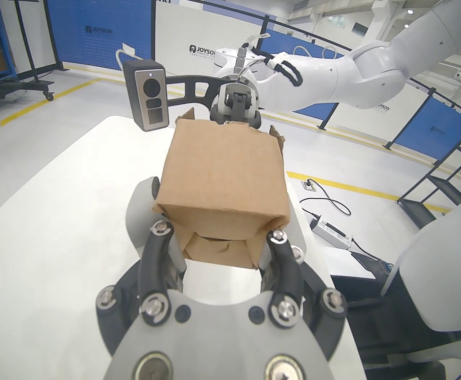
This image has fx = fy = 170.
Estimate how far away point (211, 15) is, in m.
2.064
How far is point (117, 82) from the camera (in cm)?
252.2
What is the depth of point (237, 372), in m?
0.044
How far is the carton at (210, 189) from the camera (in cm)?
9.5
